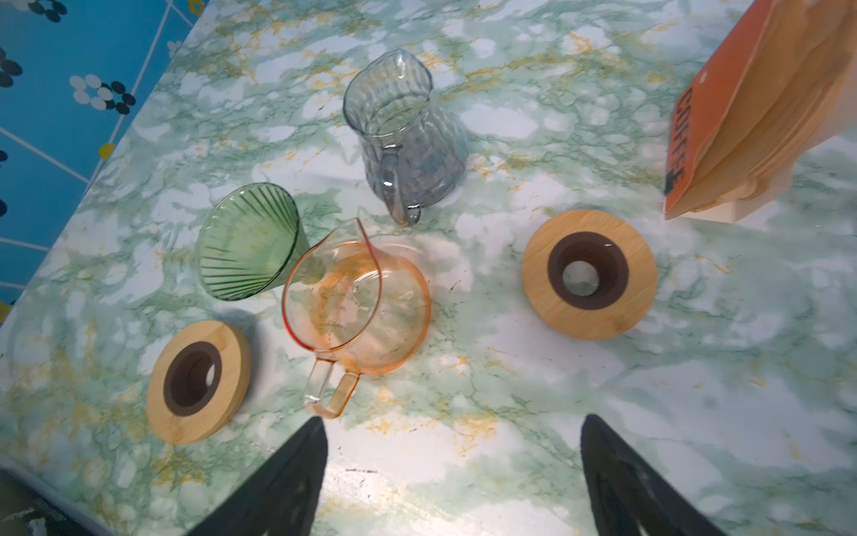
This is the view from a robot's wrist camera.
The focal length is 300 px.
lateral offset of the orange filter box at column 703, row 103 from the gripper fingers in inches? right 7.8 inches
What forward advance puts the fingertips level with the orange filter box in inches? about 7.8 inches
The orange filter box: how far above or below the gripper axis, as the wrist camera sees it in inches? up 3.4 inches
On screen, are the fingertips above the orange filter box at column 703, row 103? no
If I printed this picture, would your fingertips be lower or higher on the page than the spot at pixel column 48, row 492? higher
